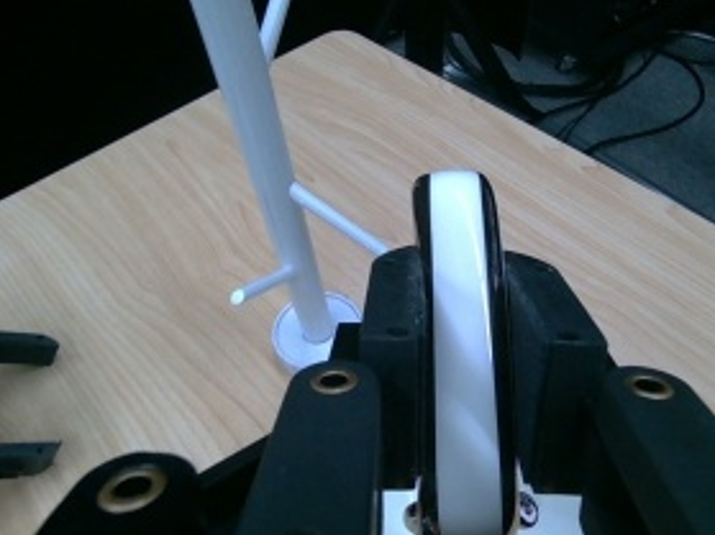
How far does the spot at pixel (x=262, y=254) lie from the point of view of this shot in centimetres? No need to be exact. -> 43 cm.
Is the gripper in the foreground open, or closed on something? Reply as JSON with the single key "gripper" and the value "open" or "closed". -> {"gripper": "closed"}
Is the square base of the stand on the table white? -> It's white, but round, not square.
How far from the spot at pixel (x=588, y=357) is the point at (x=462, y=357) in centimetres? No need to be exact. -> 2 cm.
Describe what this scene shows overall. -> A black gripper is in the foreground, with a glossy white, black-edged object between its fingers. Beyond it, a white stand with a round base and thin pegs rests on a light wood-grain table. Dark cables lie on the floor in the background, and two black finger-like tips show at the left edge.
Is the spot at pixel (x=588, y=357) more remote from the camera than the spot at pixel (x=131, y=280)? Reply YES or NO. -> NO.
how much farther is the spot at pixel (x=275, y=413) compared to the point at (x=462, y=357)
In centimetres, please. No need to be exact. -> 25 cm.
